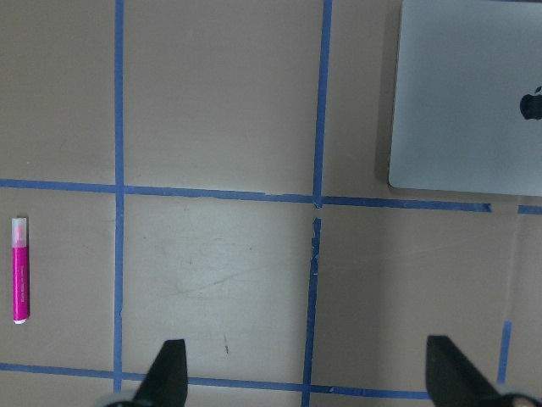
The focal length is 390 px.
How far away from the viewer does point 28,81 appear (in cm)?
46.7

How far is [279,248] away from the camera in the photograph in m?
0.479

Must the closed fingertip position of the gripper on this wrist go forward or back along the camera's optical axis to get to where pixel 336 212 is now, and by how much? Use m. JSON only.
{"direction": "forward", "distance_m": 0.312}

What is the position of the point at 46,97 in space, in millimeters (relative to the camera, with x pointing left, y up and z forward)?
(272, 128, 469)

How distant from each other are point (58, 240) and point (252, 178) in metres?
0.255

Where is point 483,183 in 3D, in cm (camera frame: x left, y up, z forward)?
(-24.4, 2.5, 45.6)

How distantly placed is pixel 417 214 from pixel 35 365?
52.1 cm

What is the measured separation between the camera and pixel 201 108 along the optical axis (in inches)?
18.28

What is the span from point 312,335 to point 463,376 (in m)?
0.390

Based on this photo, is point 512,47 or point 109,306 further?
point 109,306

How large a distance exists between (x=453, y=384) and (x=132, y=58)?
1.523 feet

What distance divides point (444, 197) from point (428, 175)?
35mm

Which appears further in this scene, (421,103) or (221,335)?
(221,335)

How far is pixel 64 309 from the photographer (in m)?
0.497

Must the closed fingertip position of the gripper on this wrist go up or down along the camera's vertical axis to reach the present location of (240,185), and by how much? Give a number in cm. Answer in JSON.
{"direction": "up", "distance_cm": 8.1}

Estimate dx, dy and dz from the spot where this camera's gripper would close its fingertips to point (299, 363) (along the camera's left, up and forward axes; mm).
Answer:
(-20, -142, 334)

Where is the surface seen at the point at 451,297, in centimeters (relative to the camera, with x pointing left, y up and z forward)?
(-21.8, -11.2, 47.9)

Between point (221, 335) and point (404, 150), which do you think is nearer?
point (404, 150)

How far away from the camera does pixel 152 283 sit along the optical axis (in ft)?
1.606

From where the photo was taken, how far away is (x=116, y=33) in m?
0.458

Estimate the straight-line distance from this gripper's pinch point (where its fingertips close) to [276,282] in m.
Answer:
0.326

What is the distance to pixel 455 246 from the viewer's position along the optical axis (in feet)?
1.549

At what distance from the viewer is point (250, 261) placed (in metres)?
0.482

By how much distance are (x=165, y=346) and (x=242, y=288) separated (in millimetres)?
350

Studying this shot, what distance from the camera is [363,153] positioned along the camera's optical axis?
464 millimetres
